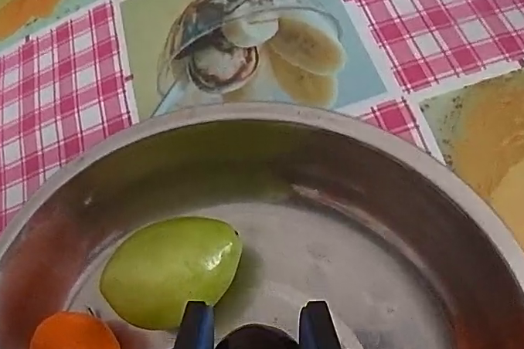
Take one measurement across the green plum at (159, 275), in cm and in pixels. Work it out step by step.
True size ~ 5.4 cm
Edge pixels: (111, 304), (237, 231)
Size in pixels = sqrt((237 - 111)**2 + (304 - 231)**2) = 146 px
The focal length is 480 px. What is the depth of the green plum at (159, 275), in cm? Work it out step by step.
Depth = focal length * true size / size in pixels = 480 * 5.4 / 146 = 17.8 cm
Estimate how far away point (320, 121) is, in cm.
16.8
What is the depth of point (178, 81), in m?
0.229
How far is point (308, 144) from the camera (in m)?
0.174
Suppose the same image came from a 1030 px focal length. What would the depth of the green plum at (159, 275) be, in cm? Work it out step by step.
Depth = focal length * true size / size in pixels = 1030 * 5.4 / 146 = 38.1 cm
